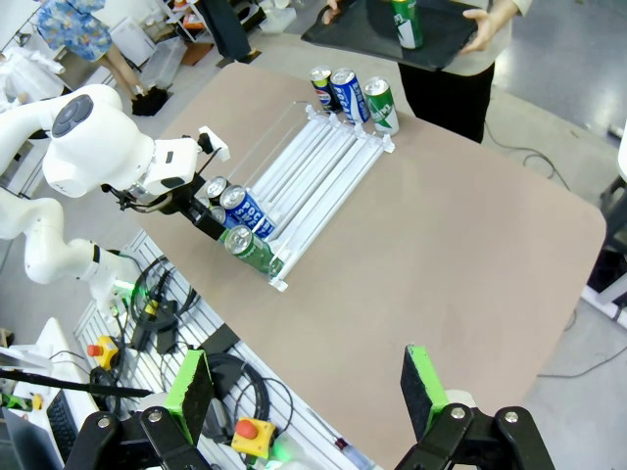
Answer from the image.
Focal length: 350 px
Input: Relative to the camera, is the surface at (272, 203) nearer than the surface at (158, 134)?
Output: Yep.
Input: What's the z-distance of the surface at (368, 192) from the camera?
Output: Approx. 70.0 cm.
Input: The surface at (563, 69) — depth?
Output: Approx. 162.2 cm.
